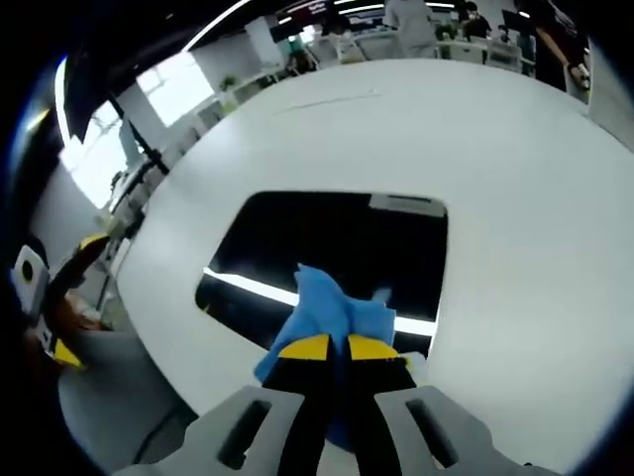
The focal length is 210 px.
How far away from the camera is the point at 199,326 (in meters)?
0.17

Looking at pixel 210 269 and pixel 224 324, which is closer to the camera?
pixel 224 324

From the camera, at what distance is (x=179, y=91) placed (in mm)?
2779

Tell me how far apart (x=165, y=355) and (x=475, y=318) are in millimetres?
311

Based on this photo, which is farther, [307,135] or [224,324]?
[307,135]

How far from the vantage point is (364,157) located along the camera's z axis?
237mm

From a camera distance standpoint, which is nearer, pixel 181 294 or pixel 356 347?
pixel 356 347

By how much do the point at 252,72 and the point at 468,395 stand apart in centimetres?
577.8

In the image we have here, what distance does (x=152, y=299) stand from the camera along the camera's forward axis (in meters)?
0.23

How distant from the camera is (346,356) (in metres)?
0.10

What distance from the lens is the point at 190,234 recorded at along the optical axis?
27.2 cm

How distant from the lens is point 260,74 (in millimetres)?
2715

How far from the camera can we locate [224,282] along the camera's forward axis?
0.624 ft

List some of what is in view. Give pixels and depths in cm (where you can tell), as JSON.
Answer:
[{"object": "cloth", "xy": [331, 312], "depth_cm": 11.3}, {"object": "mirror", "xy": [327, 253]}]

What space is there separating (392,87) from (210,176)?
0.45m

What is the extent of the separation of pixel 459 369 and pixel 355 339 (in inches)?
3.02

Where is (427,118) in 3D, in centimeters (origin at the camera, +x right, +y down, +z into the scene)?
(15.4, -19.3, 25.6)

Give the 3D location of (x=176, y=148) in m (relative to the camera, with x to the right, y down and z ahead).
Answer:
(-3.262, -2.047, 3.306)
